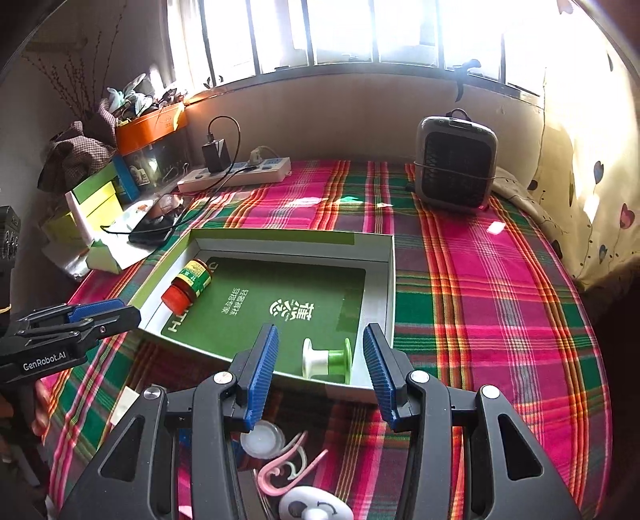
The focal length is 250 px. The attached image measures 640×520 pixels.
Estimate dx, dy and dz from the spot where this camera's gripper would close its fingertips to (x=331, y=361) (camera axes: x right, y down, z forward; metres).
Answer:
(0.007, 0.024, 0.021)

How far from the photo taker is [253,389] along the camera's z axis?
0.238ft

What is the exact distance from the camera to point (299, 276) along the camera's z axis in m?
0.24

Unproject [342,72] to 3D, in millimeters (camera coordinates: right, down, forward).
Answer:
(49, -408, 391)

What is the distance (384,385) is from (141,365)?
0.23 m

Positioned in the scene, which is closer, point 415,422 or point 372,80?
point 415,422

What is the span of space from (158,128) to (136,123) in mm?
65

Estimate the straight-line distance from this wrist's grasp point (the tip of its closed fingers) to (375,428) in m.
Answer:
0.08

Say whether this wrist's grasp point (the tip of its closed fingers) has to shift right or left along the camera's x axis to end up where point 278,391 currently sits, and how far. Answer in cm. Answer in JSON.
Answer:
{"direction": "left", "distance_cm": 3.0}

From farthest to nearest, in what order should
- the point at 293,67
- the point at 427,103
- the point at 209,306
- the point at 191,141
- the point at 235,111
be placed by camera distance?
1. the point at 191,141
2. the point at 235,111
3. the point at 293,67
4. the point at 427,103
5. the point at 209,306

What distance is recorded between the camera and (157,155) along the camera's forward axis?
1.615 feet

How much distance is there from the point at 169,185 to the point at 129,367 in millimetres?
528

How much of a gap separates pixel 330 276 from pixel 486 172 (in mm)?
248

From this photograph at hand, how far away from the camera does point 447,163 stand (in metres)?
0.27

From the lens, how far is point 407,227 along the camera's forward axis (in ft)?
0.96

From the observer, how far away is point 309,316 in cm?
20.9

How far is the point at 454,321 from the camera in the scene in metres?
0.19

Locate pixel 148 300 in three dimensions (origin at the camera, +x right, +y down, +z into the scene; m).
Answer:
(-0.180, 0.034, 0.214)

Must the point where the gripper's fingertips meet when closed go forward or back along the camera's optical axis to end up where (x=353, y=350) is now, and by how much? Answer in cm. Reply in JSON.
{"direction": "forward", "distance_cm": 5.2}

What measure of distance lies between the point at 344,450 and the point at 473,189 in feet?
1.08

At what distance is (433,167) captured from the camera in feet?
0.94

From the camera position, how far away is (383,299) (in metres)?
0.21

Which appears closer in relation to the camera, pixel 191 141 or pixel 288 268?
pixel 288 268

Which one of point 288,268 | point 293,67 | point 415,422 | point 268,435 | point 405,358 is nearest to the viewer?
point 415,422

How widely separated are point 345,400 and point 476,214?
1.048ft

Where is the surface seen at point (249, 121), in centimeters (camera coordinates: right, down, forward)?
(-17.1, -36.4, 51.4)
